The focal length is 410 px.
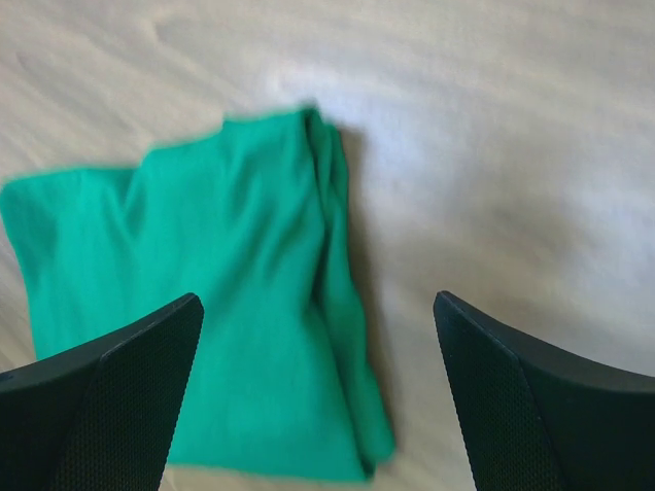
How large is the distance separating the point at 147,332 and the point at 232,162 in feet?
0.467

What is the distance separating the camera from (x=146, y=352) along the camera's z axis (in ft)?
0.351

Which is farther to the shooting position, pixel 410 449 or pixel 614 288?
pixel 410 449

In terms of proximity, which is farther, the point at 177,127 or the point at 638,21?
the point at 177,127

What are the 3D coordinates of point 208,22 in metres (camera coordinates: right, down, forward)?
(-0.071, -0.134, 0.244)

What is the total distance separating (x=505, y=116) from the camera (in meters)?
0.180

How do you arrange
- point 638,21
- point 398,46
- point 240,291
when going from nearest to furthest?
point 638,21, point 398,46, point 240,291

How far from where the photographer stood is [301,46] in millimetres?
219

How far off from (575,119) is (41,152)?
36.5 cm

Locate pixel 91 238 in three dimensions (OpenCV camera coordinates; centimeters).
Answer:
(-17.5, -0.5, 30.1)

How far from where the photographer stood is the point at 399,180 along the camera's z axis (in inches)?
7.97

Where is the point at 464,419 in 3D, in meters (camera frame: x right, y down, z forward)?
(0.041, 0.052, 0.120)

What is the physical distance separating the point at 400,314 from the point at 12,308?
350 mm

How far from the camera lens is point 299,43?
0.721ft

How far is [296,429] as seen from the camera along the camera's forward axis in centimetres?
23.0

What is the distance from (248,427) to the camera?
9.66 inches

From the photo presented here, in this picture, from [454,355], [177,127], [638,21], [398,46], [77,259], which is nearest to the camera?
[454,355]

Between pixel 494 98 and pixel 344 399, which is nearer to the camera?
pixel 494 98

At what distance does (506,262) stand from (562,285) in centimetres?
2.5

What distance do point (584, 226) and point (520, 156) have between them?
0.040 meters

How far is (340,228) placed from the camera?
8.27 inches

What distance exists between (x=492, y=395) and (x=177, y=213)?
0.222m

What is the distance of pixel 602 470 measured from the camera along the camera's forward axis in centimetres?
6.0
